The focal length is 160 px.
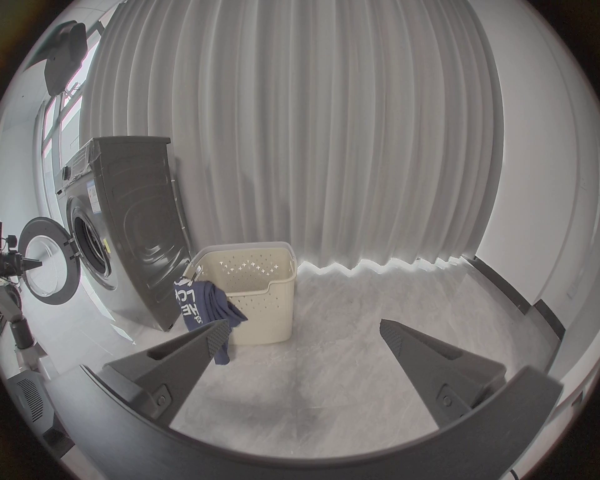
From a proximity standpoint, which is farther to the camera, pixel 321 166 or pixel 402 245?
pixel 402 245

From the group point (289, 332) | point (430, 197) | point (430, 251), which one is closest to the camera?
point (289, 332)

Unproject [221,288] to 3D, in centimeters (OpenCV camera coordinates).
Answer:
(-37.3, 23.1, 70.6)

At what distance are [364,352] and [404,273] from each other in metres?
0.699

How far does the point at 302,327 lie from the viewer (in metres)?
0.675

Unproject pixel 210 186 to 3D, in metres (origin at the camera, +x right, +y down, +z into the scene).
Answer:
(-0.514, -0.305, 0.830)

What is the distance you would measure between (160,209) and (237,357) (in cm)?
70.5

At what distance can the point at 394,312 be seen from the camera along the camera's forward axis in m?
0.726

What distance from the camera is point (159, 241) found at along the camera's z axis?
1.881 feet

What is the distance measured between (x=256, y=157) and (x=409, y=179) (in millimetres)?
836

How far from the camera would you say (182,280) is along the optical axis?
0.408 metres

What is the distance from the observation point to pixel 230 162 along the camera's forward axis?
2.592 feet

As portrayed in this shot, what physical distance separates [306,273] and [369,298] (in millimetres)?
417

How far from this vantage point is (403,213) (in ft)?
2.886

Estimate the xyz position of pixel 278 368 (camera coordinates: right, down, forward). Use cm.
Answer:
(-8.1, 48.2, 50.5)

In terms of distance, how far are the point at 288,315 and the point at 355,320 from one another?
368mm

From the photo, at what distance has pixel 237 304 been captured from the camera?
462 millimetres

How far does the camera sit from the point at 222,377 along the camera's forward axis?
44.7cm

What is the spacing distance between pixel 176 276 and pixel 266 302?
55.2 centimetres

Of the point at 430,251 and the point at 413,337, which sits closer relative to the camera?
the point at 413,337

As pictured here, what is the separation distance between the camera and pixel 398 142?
0.718 metres

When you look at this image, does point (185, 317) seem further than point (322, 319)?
No

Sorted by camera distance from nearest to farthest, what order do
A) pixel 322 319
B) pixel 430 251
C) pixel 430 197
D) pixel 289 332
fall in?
1. pixel 289 332
2. pixel 322 319
3. pixel 430 197
4. pixel 430 251
